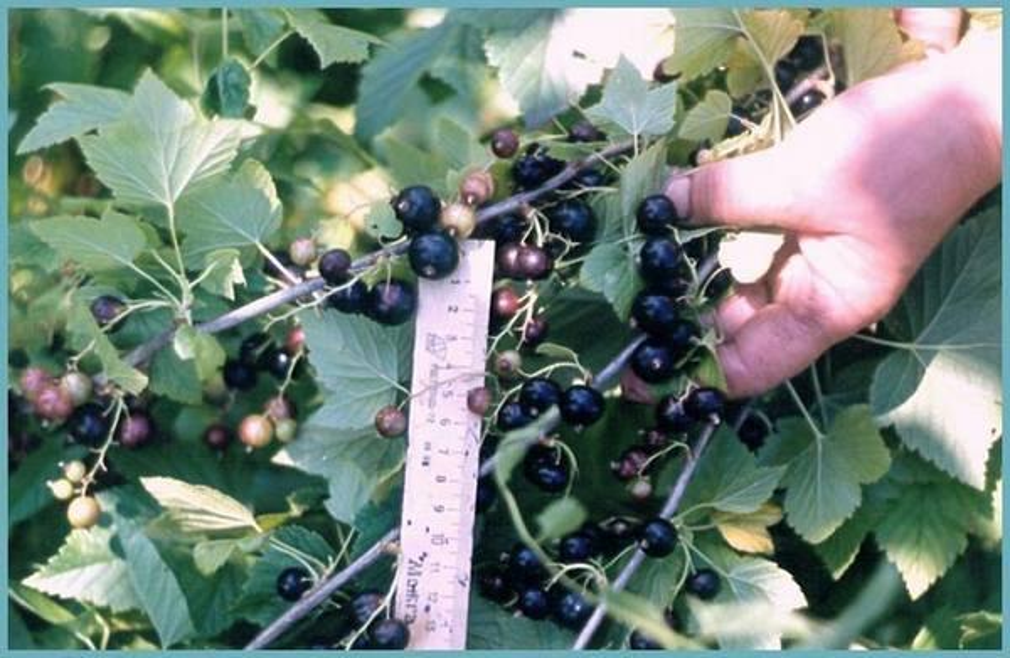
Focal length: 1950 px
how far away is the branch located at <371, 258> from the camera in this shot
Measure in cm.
67.7 cm.
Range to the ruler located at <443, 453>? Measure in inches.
26.4 in.
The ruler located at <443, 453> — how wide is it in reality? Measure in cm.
2.3 cm.
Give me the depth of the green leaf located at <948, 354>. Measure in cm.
71.9 cm.
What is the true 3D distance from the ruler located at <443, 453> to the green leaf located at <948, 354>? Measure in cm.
19.4 cm.
